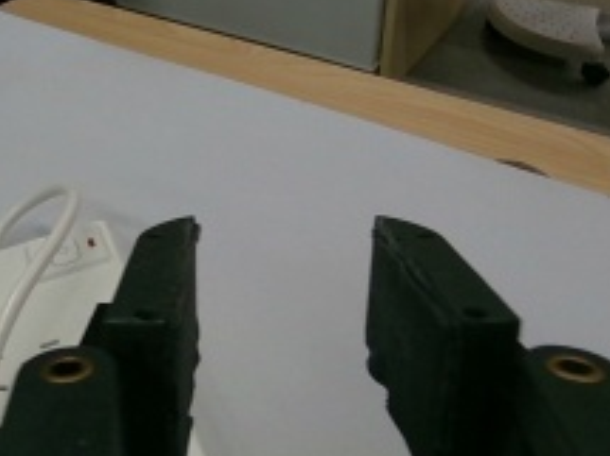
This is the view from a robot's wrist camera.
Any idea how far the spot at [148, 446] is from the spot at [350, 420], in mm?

194 millimetres.

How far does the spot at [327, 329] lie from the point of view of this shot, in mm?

292 millimetres.

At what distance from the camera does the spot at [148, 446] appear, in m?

0.074 metres.

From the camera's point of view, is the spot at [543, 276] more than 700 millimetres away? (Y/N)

N.

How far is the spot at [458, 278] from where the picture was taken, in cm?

8.4 centimetres.

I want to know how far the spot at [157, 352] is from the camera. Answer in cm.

7.2 centimetres.

